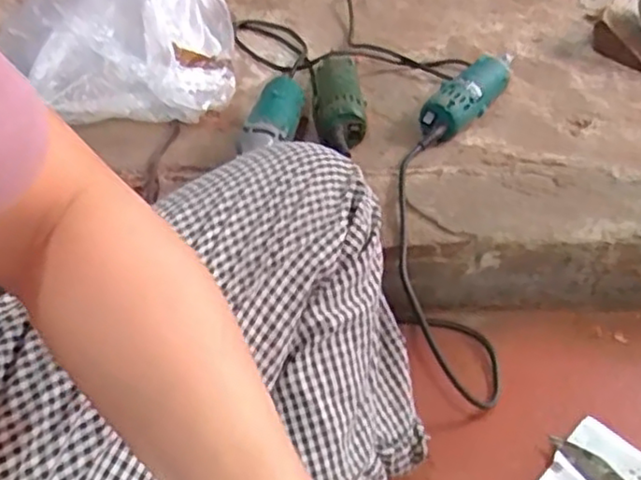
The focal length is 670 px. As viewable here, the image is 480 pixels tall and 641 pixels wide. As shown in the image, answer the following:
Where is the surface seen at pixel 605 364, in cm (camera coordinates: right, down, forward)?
(27.6, 12.1, 65.1)

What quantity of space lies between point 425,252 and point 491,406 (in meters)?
0.152

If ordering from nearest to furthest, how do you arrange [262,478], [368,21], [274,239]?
[262,478], [274,239], [368,21]

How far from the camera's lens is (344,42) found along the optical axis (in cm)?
95.9

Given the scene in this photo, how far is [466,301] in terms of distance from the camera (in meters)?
0.679

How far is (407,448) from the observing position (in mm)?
546

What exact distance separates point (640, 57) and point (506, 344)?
0.555 metres

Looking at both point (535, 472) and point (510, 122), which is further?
point (510, 122)

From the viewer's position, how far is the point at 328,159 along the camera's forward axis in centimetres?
53.1

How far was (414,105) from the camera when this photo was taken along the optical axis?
0.852 meters

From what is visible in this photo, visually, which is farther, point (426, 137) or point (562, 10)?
point (562, 10)

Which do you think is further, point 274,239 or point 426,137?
point 426,137

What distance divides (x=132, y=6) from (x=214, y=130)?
16.2 centimetres

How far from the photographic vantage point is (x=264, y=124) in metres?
0.669

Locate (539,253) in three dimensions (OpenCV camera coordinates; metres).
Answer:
(0.208, 0.013, 0.638)

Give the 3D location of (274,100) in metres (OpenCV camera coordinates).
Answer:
(-0.050, -0.151, 0.725)

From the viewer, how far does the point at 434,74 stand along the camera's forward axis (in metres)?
0.897

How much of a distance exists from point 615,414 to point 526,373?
3.29 inches

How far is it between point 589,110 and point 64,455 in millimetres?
764

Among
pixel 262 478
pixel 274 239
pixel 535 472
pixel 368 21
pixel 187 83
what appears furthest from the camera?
pixel 368 21

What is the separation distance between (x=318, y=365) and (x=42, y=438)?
0.196m

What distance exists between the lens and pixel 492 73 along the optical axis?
0.835m

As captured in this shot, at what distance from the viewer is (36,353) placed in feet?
1.269
